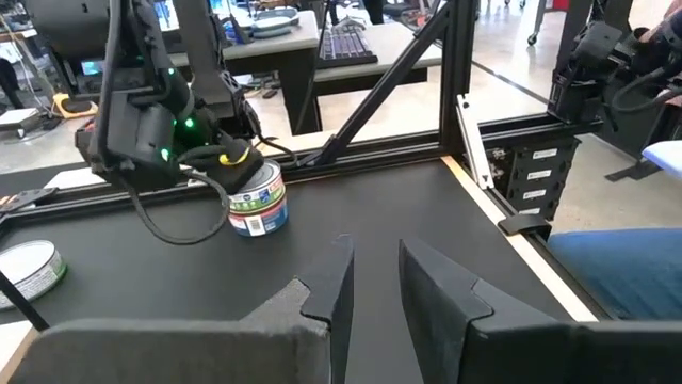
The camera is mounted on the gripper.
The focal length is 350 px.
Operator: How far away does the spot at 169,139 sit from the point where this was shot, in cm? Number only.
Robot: 30.5
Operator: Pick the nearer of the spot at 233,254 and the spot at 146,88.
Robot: spot at 146,88
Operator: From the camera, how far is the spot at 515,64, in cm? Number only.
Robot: 367.6
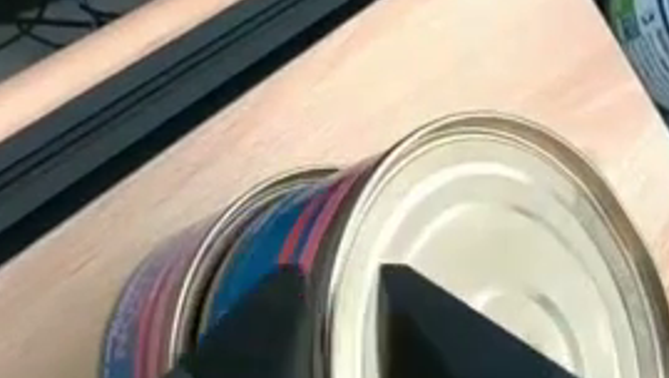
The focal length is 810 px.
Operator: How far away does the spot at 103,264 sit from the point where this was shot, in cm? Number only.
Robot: 17.9
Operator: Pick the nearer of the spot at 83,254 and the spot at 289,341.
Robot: spot at 289,341
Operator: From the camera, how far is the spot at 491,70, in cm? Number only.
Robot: 28.0
